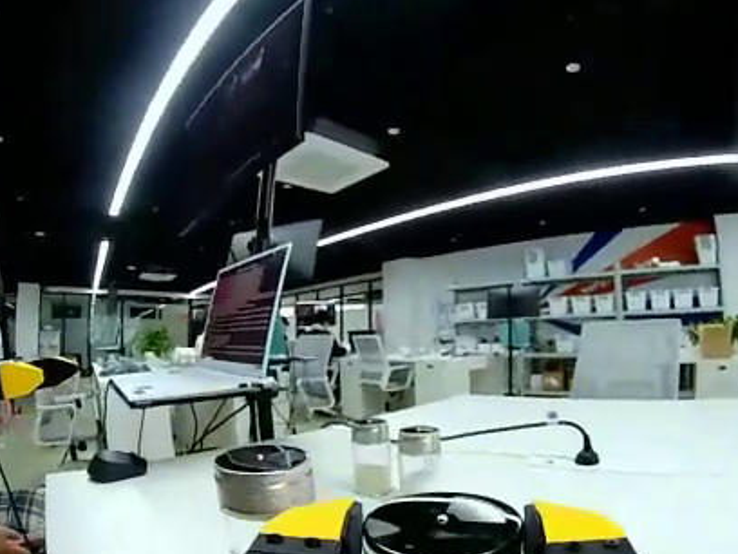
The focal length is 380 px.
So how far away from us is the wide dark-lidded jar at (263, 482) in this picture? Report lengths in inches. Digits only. 6.4
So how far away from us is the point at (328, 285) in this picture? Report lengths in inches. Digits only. 231.1
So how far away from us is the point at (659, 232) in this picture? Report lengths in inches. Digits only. 158.4
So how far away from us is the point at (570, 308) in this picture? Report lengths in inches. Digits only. 184.5
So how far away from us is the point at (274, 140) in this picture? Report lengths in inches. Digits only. 24.2
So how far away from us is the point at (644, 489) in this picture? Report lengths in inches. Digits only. 11.5
